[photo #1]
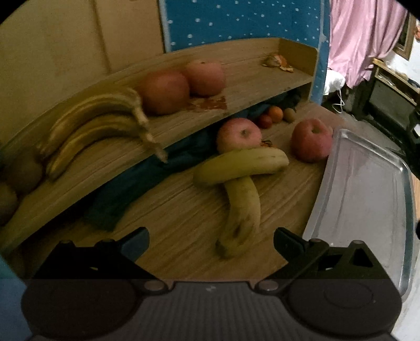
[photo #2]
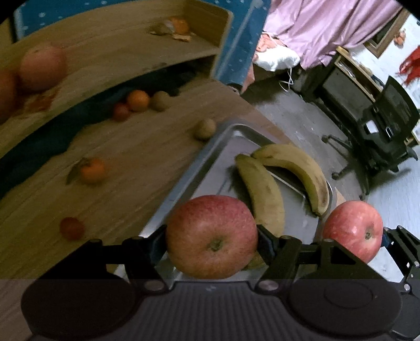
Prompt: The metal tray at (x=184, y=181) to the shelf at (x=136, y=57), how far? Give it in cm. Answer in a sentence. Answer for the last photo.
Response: The direct distance between the metal tray at (x=184, y=181) and the shelf at (x=136, y=57) works out to 18.4 cm.

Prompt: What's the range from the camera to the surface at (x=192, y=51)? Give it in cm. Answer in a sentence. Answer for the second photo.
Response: The range from the camera to the surface at (x=192, y=51) is 25.3 cm.

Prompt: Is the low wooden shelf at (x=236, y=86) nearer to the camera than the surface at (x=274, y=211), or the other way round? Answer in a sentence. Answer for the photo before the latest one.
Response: Of the low wooden shelf at (x=236, y=86) and the surface at (x=274, y=211), the one nearer the lens is the surface at (x=274, y=211).

